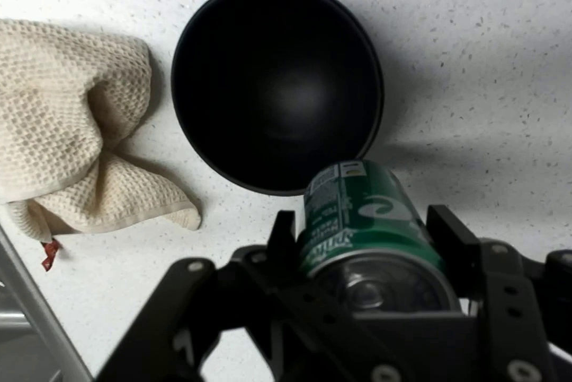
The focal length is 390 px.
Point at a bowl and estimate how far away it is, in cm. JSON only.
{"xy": [275, 105], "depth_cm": 26.7}
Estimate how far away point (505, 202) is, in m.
0.287
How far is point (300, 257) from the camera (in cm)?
13.8
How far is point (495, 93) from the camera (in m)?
0.253
